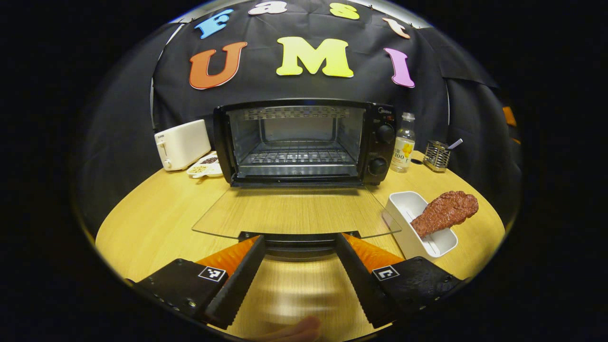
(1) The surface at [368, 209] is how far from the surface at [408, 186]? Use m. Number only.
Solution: 0.149
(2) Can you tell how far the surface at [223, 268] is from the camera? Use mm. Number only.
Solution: 74
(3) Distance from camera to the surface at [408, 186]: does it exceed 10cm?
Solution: Yes.
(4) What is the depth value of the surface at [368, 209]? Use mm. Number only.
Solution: 235
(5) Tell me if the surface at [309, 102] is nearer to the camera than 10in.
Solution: Yes.
